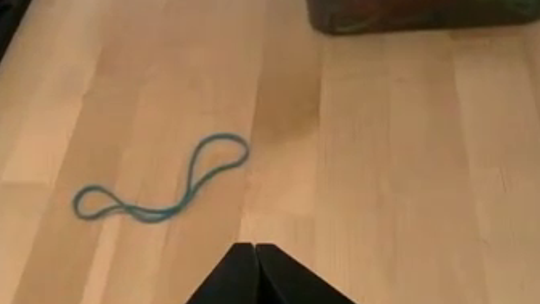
Which of the two, point [132, 274] or point [119, 171], is further from the camera?
point [119, 171]

How far away from the viewer does point [5, 29] sit? Give it in inches.
18.3

Between point [18, 182] and point [336, 174], what's the distance? Give it in inches.
9.1

need distance point [367, 224] to point [132, 274]
Give it in inches.
5.8

what is distance of point [367, 78] to the camera
Give it in inches.
15.8

How far into the scene is point [18, 182], counting from the camera? Give it in inches.
14.4

